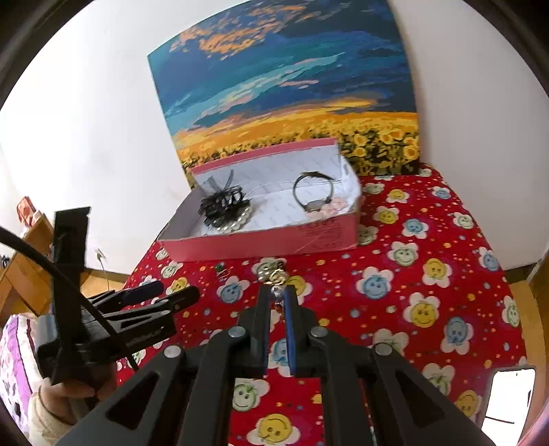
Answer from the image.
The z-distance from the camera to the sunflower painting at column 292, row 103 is 12.1 inches.
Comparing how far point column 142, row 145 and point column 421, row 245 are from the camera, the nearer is point column 421, row 245.
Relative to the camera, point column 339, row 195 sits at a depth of 12.7 inches.
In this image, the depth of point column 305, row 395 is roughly 5.2 inches.
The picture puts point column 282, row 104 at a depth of 12.2 inches.
